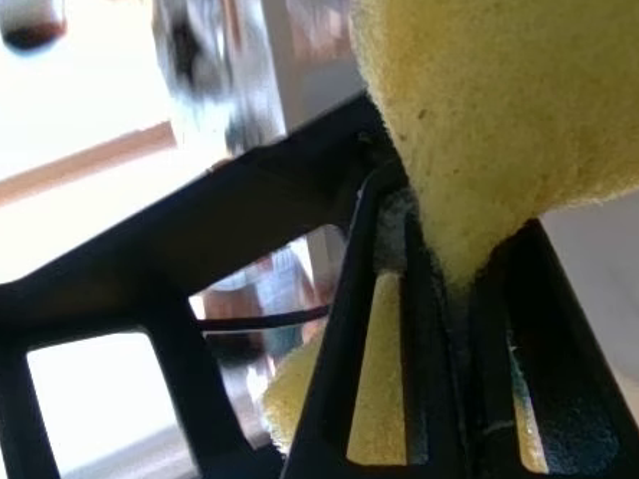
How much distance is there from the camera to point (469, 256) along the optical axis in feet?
0.36

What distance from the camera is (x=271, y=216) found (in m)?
0.28

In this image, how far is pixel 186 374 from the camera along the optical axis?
0.891 ft

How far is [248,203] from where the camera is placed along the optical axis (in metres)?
0.27

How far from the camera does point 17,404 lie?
255 mm

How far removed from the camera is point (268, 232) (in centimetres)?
27.8

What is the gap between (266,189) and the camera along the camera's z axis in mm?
266
